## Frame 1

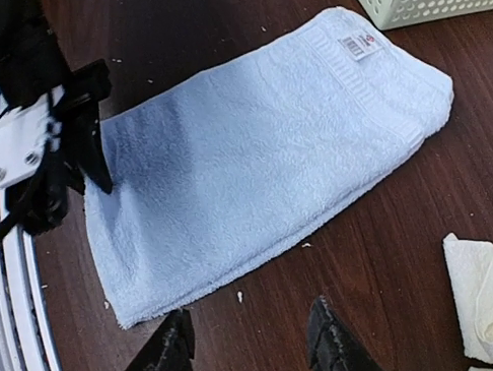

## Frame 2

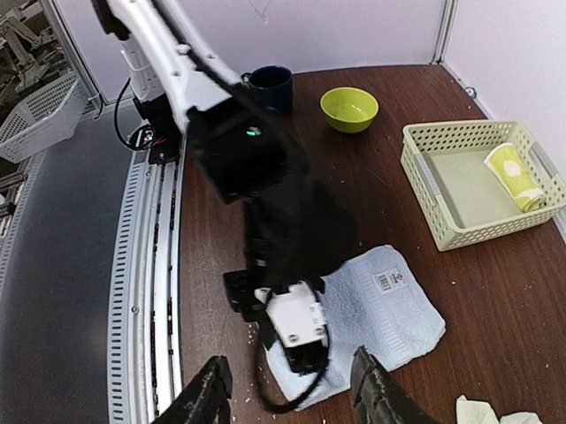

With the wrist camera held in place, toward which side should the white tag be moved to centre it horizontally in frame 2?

left

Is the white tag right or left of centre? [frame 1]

right

